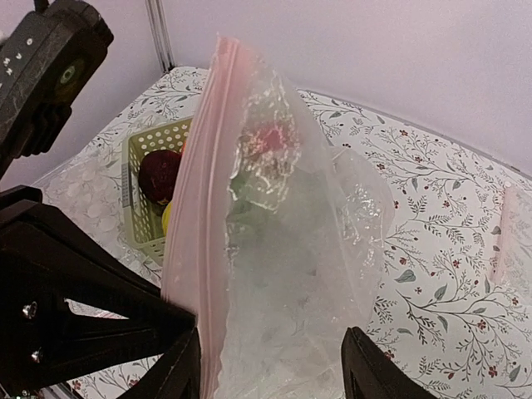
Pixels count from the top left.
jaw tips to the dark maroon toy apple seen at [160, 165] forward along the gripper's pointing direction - 31.3 cm
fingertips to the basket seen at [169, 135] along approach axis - 37.7 cm
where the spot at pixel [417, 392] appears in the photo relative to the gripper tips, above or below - Below
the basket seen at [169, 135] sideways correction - Left: 15.9 cm
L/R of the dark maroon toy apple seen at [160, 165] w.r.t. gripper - Left
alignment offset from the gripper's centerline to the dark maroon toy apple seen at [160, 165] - Left: 15.6 cm; down: 3.7 cm
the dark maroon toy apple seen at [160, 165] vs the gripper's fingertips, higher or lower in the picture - Higher
